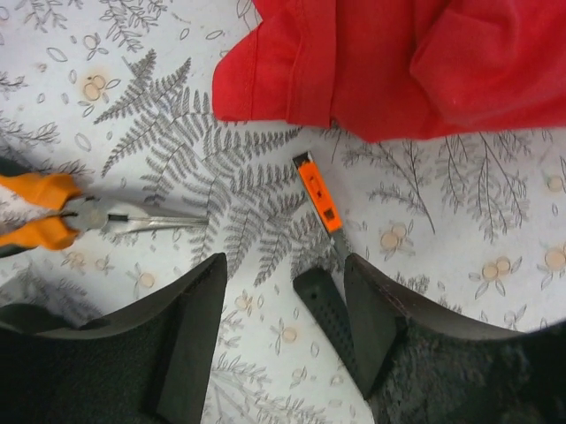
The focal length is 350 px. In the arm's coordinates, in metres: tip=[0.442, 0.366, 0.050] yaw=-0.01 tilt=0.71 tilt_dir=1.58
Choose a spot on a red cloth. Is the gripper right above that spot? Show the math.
Red cloth: at (442, 62)
Where the gripper would land: (286, 237)
Offset right in the image ≈ 0.059 m
Offset up in the image ≈ 0.079 m
Image right, in the arm's axes = (cos(yaw), sin(yaw)) = (cos(-0.01), sin(-0.01)) = (1.000, -0.010)
Image up, in the arm's axes = (-sin(yaw), cos(yaw)) = (0.010, 1.000)
Move = offset right · image right + offset up · image up = 0.059 · (1.000, -0.010) + 0.079 · (0.010, 1.000) = (0.060, 0.078) m
Goal = tip + move = (0.442, 0.366) + (0.060, 0.078) = (0.502, 0.444) m
Distance to move = √(0.060² + 0.078²) = 0.098 m
Lined up (within 0.02 m)? 0.098 ≥ 0.02, so no
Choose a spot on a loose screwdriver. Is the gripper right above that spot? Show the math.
Loose screwdriver: at (318, 199)
Where the gripper would land: (286, 237)
Offset right in the image ≈ 0.017 m
Offset up in the image ≈ 0.022 m
Image right, in the arm's axes = (cos(yaw), sin(yaw)) = (cos(-0.01), sin(-0.01)) = (1.000, -0.010)
Image up, in the arm's axes = (-sin(yaw), cos(yaw)) = (0.010, 1.000)
Move = offset right · image right + offset up · image up = 0.017 · (1.000, -0.010) + 0.022 · (0.010, 1.000) = (0.017, 0.022) m
Goal = tip + move = (0.442, 0.366) + (0.017, 0.022) = (0.459, 0.388) m
Distance to move = √(0.017² + 0.022²) = 0.028 m
Lined up (within 0.02 m)? 0.028 ≥ 0.02, so no
